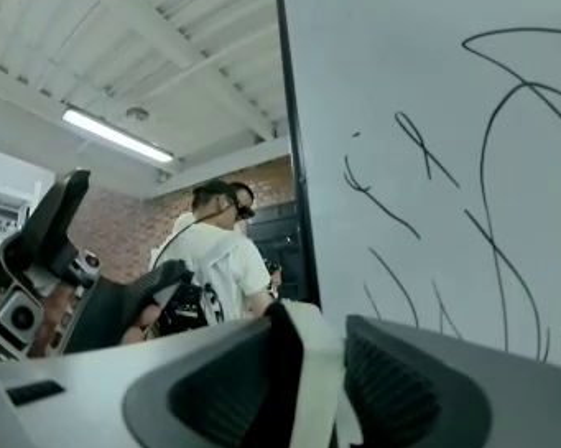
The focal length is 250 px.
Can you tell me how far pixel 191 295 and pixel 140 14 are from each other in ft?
5.829

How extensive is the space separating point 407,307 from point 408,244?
38 millimetres

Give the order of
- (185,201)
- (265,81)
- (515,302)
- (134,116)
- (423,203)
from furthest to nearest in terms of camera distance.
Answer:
(185,201) > (265,81) > (134,116) > (423,203) > (515,302)

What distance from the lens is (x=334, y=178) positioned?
19.6cm

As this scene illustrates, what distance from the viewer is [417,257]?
0.428ft

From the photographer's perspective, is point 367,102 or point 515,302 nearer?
point 515,302

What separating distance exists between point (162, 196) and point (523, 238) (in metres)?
3.934

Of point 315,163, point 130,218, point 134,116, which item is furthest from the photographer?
point 130,218

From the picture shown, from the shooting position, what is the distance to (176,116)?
8.266 ft

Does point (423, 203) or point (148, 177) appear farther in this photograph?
point (148, 177)

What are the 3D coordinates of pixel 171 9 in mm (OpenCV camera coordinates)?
(-818, -1474, 1309)

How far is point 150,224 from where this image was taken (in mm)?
3534

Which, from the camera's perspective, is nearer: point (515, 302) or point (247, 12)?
point (515, 302)

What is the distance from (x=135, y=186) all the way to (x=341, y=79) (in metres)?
3.978

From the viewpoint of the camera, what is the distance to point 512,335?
0.082 metres

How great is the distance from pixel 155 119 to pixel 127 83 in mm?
595

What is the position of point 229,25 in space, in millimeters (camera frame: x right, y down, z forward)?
(-421, -1462, 1501)

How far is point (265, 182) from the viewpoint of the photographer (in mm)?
2777

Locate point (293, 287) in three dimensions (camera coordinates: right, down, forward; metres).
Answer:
(0.083, 0.420, 1.630)

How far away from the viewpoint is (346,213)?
0.184 m

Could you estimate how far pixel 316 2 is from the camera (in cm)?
21.6

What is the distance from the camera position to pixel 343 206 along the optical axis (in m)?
0.187

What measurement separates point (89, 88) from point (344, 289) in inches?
113.52
